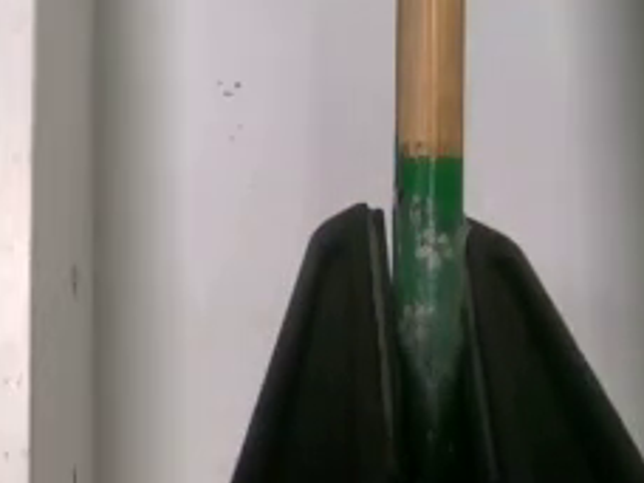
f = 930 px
1. How far away does pixel (24,385) sit from the point where this was shot (meters)?
0.211 m
2. Can you tell how far pixel (241,235) is from the camera (meters)?
0.371 m
3. Which one is closer up, pixel (204,402) or pixel (15,24)?
Pixel (15,24)
4. Is distance camera to pixel (15,193) smaller than 0.1 m? True or false?
False
5. Find the real distance, not the image one, between pixel (165,88) and pixel (241,235). Measure in meters.
0.067 m
